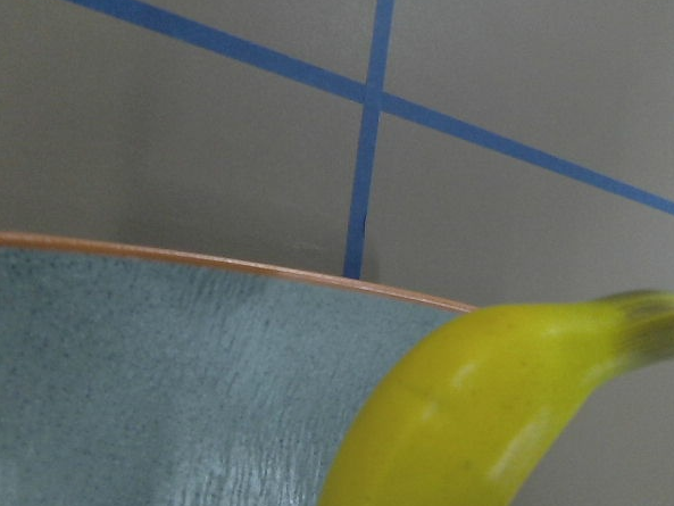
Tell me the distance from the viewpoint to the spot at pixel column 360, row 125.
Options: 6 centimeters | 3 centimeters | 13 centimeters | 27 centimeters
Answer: 27 centimeters
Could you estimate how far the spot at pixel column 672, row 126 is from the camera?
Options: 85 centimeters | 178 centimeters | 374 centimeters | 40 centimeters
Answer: 40 centimeters
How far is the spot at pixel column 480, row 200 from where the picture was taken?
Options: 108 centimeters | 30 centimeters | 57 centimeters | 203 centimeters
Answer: 30 centimeters
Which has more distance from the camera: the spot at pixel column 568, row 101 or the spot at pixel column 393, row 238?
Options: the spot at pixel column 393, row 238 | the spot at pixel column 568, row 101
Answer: the spot at pixel column 568, row 101
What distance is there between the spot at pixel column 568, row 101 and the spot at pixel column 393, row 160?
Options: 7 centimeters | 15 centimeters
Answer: 15 centimeters
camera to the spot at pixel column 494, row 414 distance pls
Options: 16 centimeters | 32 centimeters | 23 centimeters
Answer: 16 centimeters
